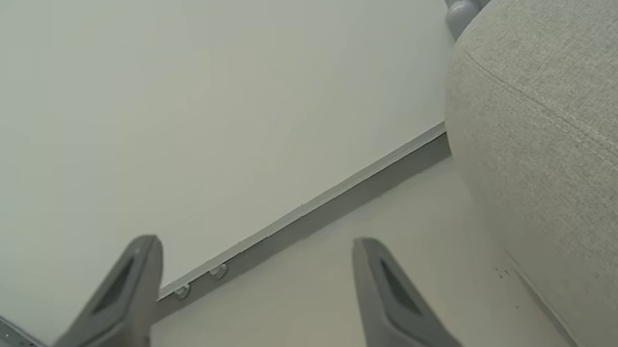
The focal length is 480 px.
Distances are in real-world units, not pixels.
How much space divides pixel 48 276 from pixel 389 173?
2.233 feet

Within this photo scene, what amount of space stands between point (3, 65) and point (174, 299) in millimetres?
558

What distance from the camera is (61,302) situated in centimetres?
89.1

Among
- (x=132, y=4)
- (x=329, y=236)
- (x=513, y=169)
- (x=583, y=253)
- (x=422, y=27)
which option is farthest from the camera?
(x=329, y=236)

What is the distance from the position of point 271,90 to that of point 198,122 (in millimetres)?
124

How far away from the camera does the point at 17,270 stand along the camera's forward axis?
83.9 centimetres

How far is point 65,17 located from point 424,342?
72.9 centimetres

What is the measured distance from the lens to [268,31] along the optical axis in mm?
729

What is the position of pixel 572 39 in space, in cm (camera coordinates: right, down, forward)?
(17.1, -8.5, 35.2)

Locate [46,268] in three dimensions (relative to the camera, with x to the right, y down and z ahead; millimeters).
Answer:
(-499, 176, 848)

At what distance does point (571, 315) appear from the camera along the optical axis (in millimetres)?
378

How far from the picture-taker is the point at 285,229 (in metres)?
0.979

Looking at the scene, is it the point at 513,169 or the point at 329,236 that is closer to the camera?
the point at 513,169

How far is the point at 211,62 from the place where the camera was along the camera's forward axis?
0.733 meters

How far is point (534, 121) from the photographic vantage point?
352 millimetres

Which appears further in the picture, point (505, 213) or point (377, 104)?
point (377, 104)

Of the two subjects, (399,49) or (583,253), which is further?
(399,49)

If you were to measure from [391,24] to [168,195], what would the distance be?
441 mm

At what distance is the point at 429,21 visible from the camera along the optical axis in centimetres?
76.6

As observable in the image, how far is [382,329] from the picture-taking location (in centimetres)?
8.6

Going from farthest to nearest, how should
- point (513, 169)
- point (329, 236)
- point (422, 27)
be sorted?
point (329, 236) > point (422, 27) > point (513, 169)

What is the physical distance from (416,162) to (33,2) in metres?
0.660

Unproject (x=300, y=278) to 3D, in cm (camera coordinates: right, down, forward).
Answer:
(-1.3, 18.9, 86.5)
